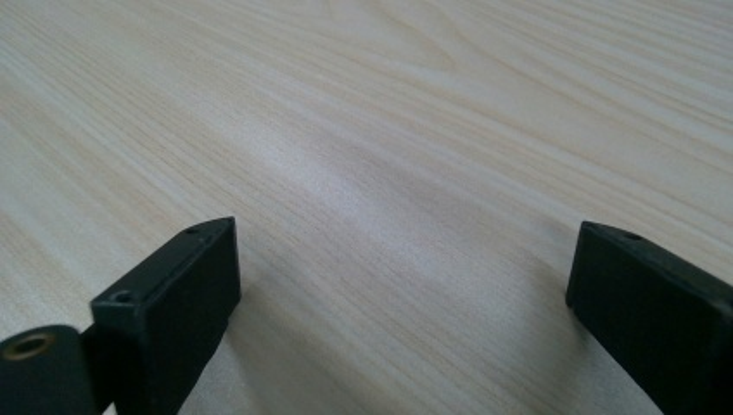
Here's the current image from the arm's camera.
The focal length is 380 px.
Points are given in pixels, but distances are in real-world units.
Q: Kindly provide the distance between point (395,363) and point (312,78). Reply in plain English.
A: Point (395,363) and point (312,78) are 10 cm apart.
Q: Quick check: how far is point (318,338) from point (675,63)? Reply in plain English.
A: The straight-line distance between point (318,338) and point (675,63) is 17 cm.
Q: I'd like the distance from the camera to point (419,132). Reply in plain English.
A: The distance between the lens and point (419,132) is 13 cm.
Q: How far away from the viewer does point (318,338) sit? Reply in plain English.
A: Relative to the camera, point (318,338) sits at a depth of 10 cm.
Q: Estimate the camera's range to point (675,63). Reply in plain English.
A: Point (675,63) has a depth from the camera of 14 cm.
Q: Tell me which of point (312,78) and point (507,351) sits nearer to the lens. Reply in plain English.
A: The nearer to the camera, of point (312,78) and point (507,351), is point (507,351).
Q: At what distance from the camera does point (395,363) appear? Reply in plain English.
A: Measured from the camera, point (395,363) is 9 cm away.
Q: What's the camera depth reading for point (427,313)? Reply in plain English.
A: Looking through the camera, point (427,313) is about 10 cm away.
